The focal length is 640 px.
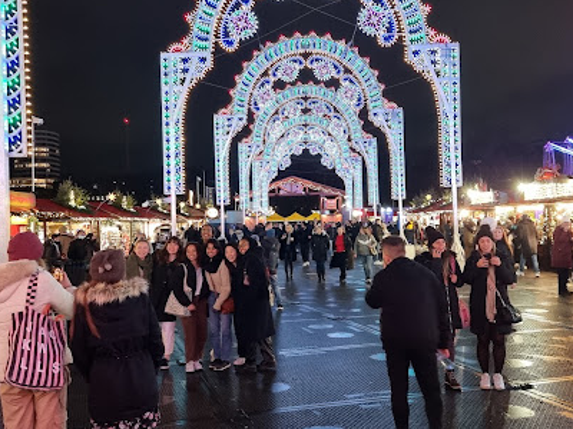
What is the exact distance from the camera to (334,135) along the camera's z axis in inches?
1438

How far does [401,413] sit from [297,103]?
2976cm

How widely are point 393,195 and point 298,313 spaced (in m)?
14.6

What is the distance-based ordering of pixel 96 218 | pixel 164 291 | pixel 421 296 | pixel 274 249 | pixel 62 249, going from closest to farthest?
pixel 421 296 < pixel 164 291 < pixel 274 249 < pixel 62 249 < pixel 96 218

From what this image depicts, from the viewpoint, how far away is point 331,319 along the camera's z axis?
414 inches

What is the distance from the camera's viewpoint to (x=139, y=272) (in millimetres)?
8554

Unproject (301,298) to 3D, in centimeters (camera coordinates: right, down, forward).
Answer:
(33, 180, 1373)

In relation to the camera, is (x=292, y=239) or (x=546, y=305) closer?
(x=546, y=305)

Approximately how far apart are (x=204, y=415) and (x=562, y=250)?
950cm

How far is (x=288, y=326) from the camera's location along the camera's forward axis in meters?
10.0

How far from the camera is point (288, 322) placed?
1043cm

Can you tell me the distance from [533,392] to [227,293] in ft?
10.8

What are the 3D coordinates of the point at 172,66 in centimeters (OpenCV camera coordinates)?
(-274, -357, 1547)

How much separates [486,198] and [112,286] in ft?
100

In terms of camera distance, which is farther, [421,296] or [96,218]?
[96,218]

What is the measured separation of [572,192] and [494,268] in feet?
55.9

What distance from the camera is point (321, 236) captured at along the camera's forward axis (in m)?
17.1

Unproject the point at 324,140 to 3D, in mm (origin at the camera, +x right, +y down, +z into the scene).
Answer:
(2358, -4565, 39603)

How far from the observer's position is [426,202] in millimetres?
63914

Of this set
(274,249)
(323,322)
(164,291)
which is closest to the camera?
(164,291)

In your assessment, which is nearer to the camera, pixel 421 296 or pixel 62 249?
pixel 421 296

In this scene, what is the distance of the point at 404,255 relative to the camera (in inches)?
176

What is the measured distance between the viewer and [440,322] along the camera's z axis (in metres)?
4.47
